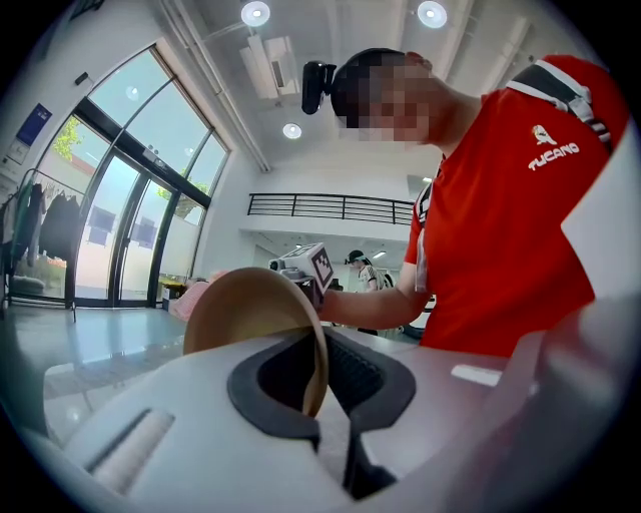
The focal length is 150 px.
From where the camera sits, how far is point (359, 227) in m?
4.216

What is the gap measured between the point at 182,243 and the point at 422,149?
819.7 cm

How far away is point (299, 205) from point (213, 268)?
3.001 meters

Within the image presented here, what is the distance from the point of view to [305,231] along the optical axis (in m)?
4.283

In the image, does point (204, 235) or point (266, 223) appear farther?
point (266, 223)

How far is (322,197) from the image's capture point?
4.500 meters

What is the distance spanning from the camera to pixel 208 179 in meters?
3.279

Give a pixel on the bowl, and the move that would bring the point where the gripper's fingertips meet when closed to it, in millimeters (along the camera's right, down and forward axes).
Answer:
(250, 311), offset (-68, 0, 19)

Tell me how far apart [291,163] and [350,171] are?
2005 millimetres

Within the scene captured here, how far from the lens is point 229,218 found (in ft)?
12.868

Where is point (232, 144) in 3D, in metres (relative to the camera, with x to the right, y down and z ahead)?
(-2.384, -3.109, 3.472)

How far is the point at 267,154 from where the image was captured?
193.04 inches

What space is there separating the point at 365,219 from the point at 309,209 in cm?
166.7

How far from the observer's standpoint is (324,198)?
176.89 inches

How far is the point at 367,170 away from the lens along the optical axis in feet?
14.914

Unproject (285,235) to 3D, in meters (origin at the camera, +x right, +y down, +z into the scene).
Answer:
(-1.098, -0.627, 5.404)

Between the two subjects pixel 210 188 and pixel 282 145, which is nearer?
pixel 210 188
